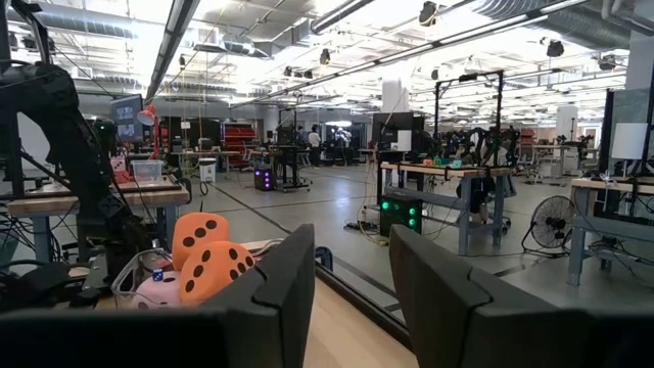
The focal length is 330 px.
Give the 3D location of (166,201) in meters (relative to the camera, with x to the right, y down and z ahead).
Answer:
(-0.867, 0.107, 1.793)

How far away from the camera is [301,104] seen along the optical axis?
6.00 m

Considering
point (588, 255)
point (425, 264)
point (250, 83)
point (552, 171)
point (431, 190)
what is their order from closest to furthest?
1. point (425, 264)
2. point (588, 255)
3. point (431, 190)
4. point (552, 171)
5. point (250, 83)

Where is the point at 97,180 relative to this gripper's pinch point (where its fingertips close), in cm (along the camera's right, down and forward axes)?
(-41.6, -2.1, 47.6)

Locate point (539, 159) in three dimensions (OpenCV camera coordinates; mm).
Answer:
(3364, -349, 5211)

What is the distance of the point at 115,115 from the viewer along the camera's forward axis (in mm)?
2812

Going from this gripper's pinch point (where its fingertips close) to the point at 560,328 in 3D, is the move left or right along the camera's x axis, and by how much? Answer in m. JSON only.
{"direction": "right", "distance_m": 0.018}

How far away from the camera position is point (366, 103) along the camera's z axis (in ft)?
19.61

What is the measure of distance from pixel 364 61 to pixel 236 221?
333.8 centimetres

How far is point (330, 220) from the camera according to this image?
4.31 m

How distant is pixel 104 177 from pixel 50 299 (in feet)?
0.76

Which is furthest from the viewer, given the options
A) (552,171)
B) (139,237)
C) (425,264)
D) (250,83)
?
(250,83)

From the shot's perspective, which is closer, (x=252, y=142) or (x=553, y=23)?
(x=553, y=23)

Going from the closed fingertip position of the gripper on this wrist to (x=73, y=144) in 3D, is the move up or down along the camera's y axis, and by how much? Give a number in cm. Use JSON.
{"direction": "up", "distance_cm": 8.0}

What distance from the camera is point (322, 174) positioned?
6737 millimetres

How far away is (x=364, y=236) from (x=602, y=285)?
6.797ft

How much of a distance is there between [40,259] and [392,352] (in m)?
1.86

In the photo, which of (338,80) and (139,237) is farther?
(338,80)

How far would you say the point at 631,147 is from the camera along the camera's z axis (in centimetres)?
211.3

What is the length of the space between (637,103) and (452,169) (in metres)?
1.50

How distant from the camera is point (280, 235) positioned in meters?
3.68

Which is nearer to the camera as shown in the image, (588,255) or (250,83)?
(588,255)

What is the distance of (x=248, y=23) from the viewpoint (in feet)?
15.50

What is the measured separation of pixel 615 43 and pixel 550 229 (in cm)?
281.5

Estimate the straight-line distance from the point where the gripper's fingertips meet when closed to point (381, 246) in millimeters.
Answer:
3437

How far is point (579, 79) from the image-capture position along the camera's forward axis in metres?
5.01

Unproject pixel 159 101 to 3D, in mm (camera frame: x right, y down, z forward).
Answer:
(-2806, -1356, 5581)
